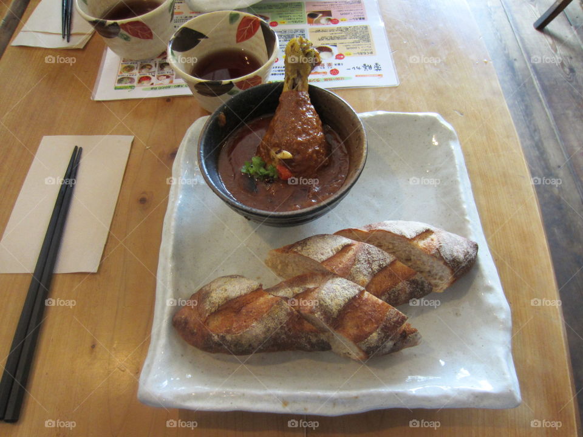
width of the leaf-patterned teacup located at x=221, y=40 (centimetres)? 9.6 centimetres
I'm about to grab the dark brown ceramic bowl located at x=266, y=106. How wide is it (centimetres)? 12.2 centimetres
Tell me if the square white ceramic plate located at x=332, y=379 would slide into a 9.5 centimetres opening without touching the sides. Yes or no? No
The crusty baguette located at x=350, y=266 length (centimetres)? 11.2 centimetres
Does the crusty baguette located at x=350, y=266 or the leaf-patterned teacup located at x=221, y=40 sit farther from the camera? The leaf-patterned teacup
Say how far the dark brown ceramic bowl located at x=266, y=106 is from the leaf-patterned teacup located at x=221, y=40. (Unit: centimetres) 10.3 centimetres
